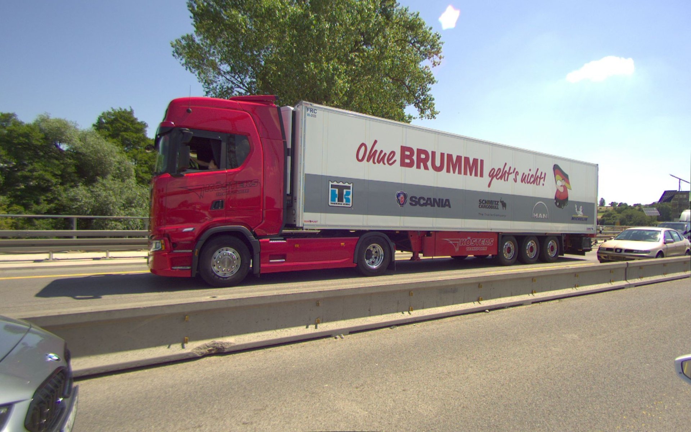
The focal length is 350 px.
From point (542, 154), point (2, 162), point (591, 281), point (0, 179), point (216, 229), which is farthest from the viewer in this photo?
point (2, 162)

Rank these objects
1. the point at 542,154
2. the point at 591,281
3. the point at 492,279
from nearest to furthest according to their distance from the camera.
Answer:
the point at 492,279
the point at 591,281
the point at 542,154

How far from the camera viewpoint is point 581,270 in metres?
7.66

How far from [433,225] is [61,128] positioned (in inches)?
1823

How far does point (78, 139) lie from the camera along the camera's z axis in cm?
4201

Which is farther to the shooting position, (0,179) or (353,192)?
(0,179)

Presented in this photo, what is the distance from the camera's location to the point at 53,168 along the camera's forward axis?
3942 centimetres

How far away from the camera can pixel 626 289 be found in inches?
310

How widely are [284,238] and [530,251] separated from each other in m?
9.61

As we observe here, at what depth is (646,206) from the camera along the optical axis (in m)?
39.1

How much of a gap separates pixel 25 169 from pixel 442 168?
154 feet

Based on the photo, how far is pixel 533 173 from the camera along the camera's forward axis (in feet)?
41.8

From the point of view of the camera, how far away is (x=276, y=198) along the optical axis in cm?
792

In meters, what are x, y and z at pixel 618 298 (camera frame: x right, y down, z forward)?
(5.31, 1.51, 6.95)

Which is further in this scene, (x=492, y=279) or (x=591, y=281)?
(x=591, y=281)

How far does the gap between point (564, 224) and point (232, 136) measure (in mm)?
12826

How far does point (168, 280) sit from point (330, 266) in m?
4.30

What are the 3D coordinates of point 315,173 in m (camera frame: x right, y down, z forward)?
(-0.76, -1.01, 8.32)

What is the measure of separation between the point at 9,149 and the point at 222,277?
1797 inches

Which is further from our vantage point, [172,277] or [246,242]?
[172,277]

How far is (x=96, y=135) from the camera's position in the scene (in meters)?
43.3

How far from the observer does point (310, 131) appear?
8.32m

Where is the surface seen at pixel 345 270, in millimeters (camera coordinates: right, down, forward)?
(-75, 1331, 9498)
